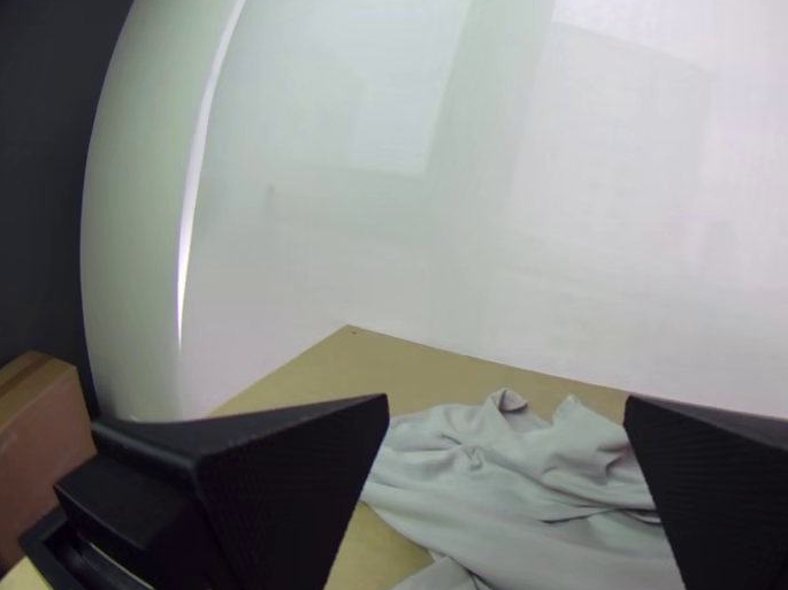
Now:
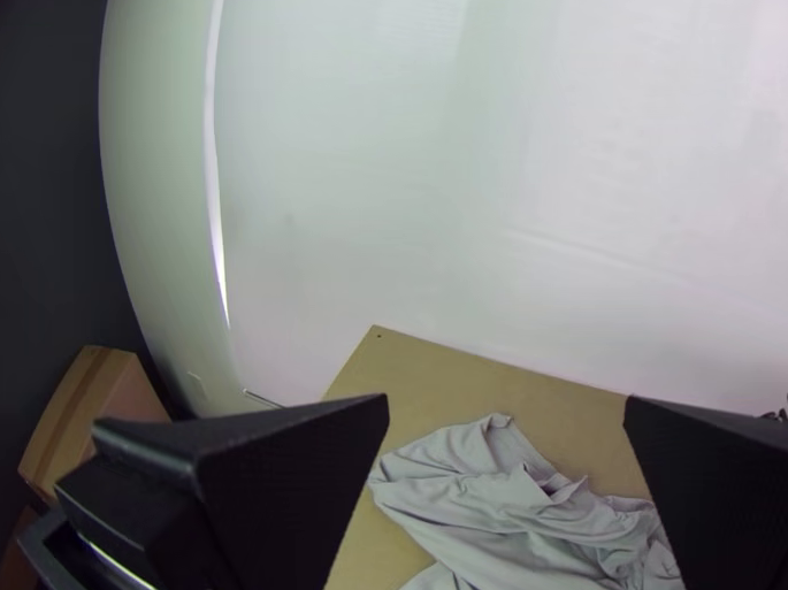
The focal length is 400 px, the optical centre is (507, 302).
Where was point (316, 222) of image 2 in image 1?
[297, 201]
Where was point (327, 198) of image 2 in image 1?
[313, 172]
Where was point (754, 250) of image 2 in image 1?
[756, 204]
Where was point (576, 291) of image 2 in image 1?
[585, 262]
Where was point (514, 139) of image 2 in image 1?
[513, 101]
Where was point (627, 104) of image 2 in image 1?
[615, 68]
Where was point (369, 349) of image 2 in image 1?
[341, 340]
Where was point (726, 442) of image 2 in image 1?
on the gripper
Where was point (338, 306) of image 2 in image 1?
[307, 305]
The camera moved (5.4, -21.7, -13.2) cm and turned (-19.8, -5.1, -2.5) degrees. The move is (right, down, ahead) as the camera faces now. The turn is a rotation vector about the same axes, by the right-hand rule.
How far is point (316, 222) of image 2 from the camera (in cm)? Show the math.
Same point in image 1: (297, 201)
Lens distortion: too large to triangulate
Estimated depth: about 62.0 cm
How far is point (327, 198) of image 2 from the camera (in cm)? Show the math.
Same point in image 1: (313, 172)
Lens distortion: too large to triangulate
Estimated depth: about 59.4 cm
